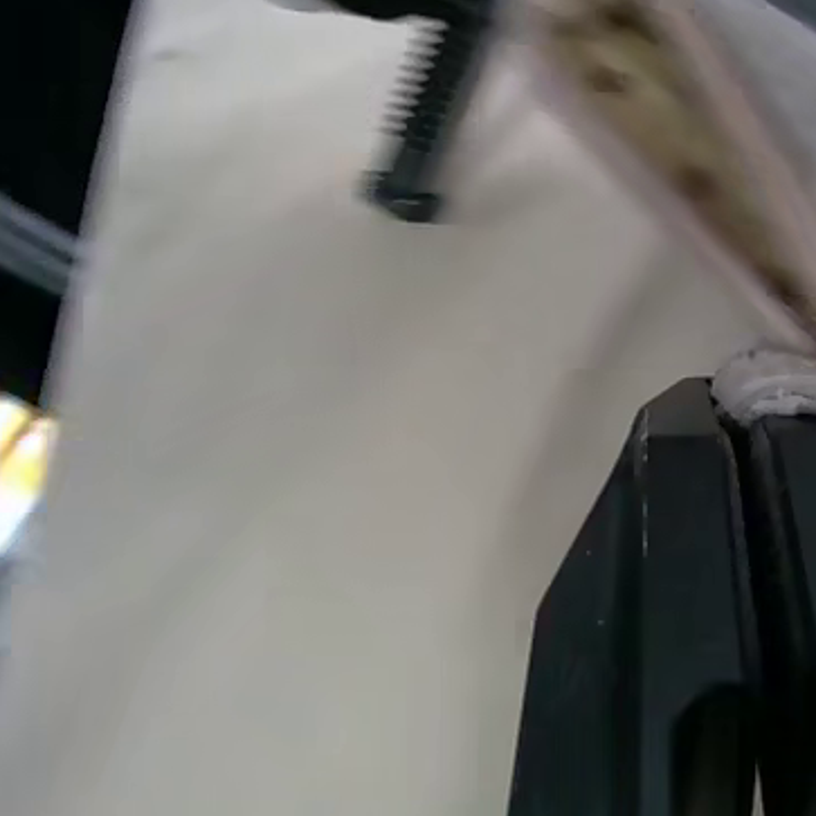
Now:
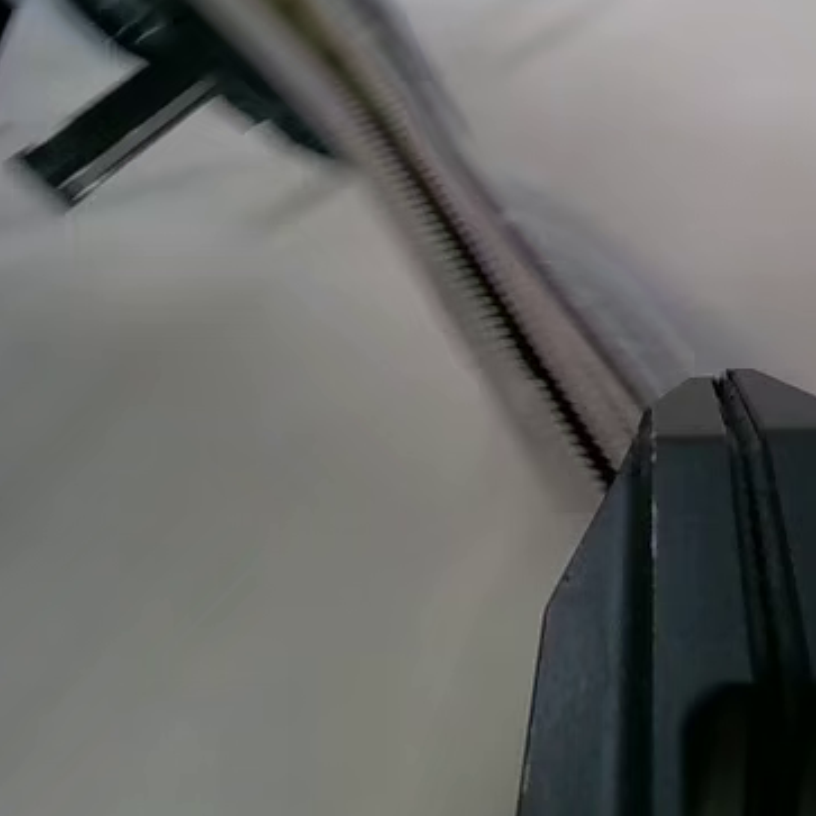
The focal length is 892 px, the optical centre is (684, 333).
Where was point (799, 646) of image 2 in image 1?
on the gripper
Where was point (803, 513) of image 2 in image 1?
on the gripper
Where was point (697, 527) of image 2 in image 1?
on the gripper
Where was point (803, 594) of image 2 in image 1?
on the gripper
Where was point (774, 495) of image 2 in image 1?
on the gripper
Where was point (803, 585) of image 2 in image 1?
on the gripper
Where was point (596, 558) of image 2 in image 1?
on the gripper
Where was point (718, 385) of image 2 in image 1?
on the gripper
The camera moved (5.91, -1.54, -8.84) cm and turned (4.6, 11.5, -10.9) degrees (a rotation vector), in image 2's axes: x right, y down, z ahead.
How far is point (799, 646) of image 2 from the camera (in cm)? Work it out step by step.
In image 1: it moves with the camera, so can't triangulate
Depth by eye ≈ 5.9 cm
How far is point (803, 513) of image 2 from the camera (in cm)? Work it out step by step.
In image 1: it moves with the camera, so can't triangulate
Depth by eye ≈ 6.7 cm
